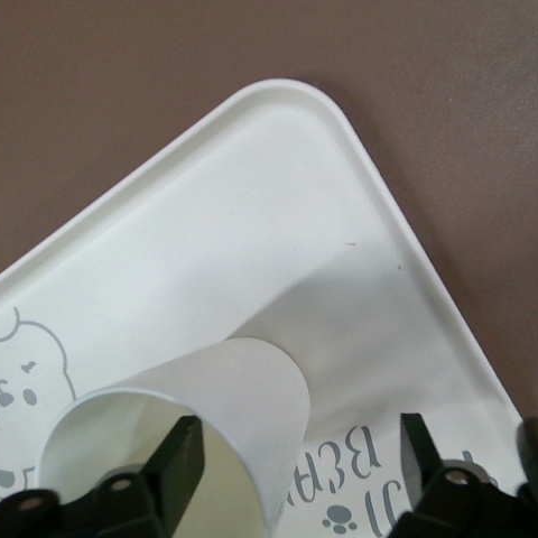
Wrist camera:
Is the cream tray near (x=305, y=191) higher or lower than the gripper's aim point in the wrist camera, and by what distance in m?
0.091 m up
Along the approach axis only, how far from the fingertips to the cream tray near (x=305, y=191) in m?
0.030 m
